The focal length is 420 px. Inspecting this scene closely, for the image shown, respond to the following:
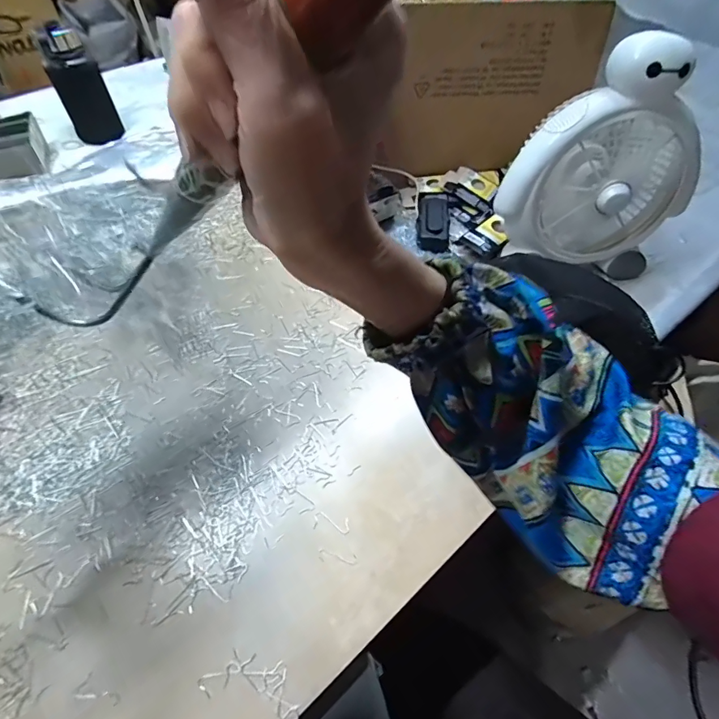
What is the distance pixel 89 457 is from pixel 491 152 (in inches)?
29.32

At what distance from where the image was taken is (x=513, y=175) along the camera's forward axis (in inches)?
22.31

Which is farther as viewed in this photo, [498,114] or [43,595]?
[498,114]

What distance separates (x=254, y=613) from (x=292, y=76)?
401mm

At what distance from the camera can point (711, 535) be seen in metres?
0.19

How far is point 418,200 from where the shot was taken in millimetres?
709

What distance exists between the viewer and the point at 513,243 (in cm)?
60.7

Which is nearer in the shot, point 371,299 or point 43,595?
point 371,299

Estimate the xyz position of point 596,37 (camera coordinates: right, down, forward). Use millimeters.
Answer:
(363, -492, 640)

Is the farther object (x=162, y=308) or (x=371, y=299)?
(x=162, y=308)

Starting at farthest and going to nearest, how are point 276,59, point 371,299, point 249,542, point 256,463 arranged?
point 256,463, point 249,542, point 371,299, point 276,59

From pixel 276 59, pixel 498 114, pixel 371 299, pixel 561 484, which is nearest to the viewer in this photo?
pixel 276 59

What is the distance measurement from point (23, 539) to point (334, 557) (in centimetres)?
29.4

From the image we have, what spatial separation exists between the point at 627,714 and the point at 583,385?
1058 mm

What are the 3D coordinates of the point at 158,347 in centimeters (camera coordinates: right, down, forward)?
(-25.6, -1.5, 54.6)

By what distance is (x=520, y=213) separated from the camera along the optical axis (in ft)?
1.89

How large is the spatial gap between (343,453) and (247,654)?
0.20m

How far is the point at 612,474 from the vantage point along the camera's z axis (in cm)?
22.2

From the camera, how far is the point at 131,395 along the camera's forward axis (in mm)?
500

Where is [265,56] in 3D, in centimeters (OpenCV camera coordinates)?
(-2.4, -7.8, 11.0)

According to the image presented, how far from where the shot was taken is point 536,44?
24.16 inches

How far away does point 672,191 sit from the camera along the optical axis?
22.11 inches

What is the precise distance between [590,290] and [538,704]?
1.655 feet
